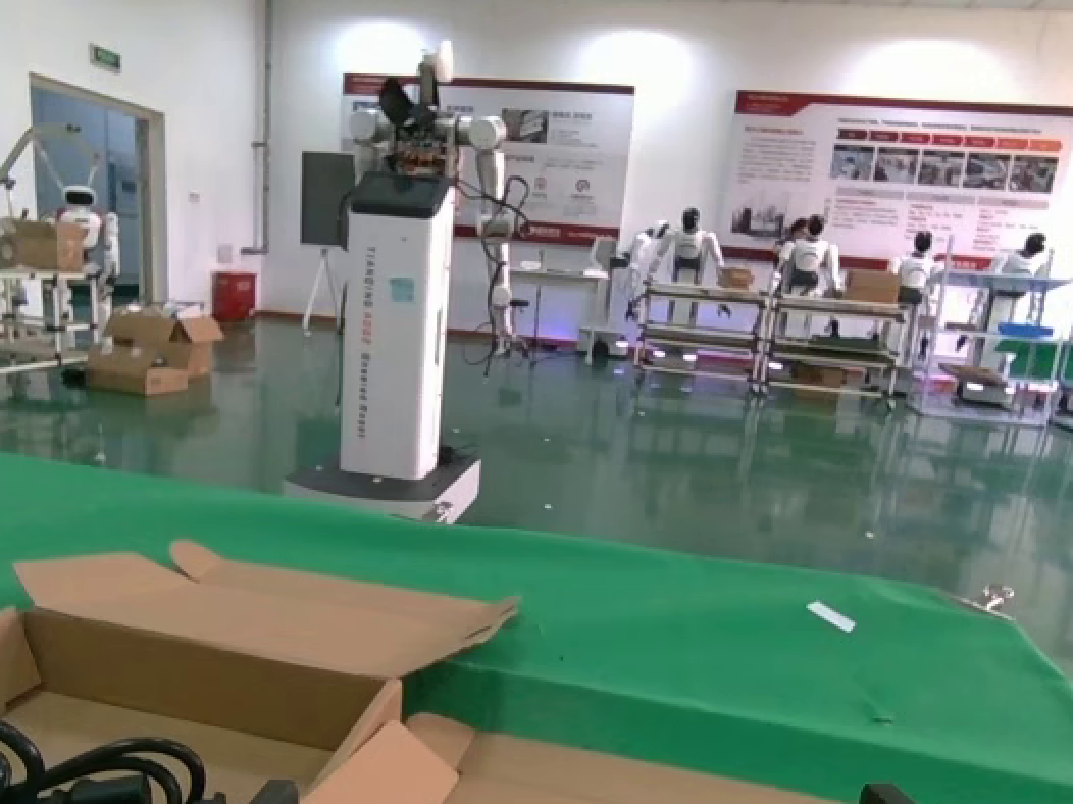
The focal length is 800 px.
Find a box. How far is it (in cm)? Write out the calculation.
Position in the image: (865, 286)
Edges: (848, 285), (899, 289)
Apparent size = √((899 - 848)² + (289 - 285)²) = 51 px
True size ≈ 34.8 cm
Distance from the camera = focal length × true size / apparent size = 800 × 34.8 / 51 = 545.9 cm
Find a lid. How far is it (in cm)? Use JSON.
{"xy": [425, 627], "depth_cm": 57.6}
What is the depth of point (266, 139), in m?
6.827
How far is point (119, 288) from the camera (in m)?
6.065
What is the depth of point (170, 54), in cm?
597.8
